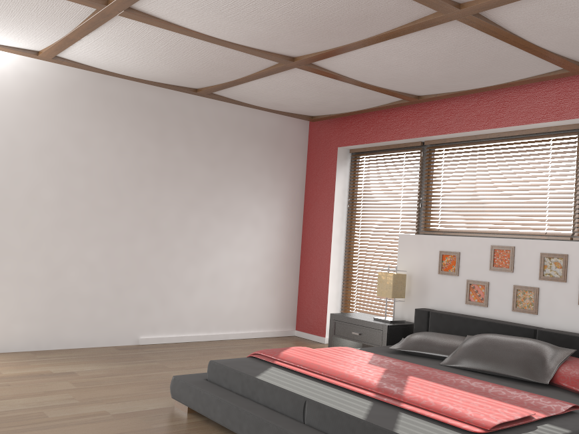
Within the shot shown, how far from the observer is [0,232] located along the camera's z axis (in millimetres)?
4710

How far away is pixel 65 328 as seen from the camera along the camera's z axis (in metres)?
5.05

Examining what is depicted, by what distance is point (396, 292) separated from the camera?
16.8 feet

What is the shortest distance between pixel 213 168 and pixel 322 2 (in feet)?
10.00

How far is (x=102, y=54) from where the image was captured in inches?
170

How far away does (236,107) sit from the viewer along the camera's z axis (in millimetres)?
6133

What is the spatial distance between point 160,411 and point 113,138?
8.98 ft

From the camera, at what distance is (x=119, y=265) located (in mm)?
5351

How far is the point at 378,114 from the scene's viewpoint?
5942 mm

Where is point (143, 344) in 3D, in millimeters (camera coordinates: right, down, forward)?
(-1370, 1198, 5483)

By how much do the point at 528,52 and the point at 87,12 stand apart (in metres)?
2.75

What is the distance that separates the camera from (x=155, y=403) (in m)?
3.65

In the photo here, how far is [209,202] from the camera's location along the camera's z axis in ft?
19.5

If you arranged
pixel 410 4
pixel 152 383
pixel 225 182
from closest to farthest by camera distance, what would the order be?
pixel 410 4
pixel 152 383
pixel 225 182

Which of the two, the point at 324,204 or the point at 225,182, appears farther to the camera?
the point at 324,204

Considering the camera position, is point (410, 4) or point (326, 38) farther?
point (326, 38)

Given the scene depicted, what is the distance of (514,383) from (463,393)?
72 cm

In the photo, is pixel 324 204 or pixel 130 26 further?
pixel 324 204

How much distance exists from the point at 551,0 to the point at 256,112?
12.0 feet

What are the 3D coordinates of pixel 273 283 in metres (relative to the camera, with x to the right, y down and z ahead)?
(-0.18, 0.73, 6.46)

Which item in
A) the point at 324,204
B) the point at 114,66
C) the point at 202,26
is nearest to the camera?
the point at 202,26

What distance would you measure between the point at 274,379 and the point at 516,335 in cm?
204

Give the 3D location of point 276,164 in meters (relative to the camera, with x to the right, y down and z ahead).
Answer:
(-0.15, -0.58, 6.47)
